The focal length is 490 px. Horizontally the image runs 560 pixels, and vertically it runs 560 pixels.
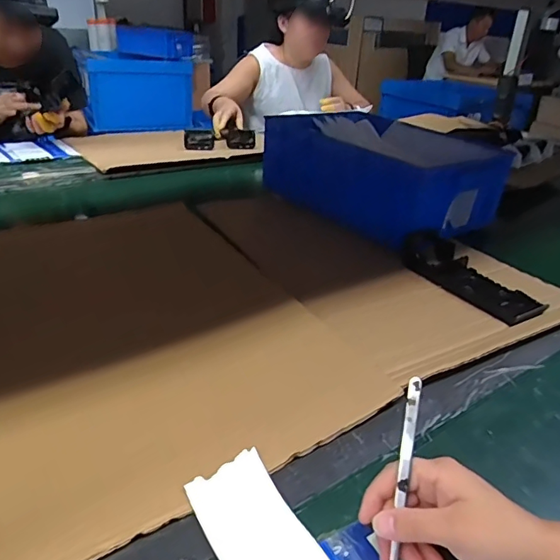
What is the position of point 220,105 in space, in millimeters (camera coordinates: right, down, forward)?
(-182, -539, 1493)

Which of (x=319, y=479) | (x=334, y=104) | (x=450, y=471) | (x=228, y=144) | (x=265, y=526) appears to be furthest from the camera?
(x=334, y=104)

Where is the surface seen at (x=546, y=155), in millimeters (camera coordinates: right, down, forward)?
(734, -344, 1316)

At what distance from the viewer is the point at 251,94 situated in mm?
1769

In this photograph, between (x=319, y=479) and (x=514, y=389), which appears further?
(x=514, y=389)

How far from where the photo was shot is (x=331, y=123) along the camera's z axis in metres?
0.942

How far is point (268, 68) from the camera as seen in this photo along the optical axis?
1737 mm

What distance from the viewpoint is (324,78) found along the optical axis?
5.904 feet

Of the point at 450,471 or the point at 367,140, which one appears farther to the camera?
the point at 367,140

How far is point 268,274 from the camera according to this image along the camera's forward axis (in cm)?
76.2

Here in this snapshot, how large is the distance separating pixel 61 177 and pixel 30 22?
0.488 metres

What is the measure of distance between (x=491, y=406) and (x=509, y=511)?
0.658 feet

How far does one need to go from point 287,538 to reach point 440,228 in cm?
61.1

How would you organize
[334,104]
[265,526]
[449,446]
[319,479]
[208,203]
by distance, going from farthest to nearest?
[334,104]
[208,203]
[449,446]
[319,479]
[265,526]

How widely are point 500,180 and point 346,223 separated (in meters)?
0.295

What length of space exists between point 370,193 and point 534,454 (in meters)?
0.498

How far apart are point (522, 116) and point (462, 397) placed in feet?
6.603

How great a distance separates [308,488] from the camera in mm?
402

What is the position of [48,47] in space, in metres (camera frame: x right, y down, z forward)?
(-0.650, -0.655, 1.367)

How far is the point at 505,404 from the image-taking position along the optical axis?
513 mm

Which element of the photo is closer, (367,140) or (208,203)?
(367,140)

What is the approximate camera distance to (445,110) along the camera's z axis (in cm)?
223.7

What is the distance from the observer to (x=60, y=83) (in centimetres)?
120.6
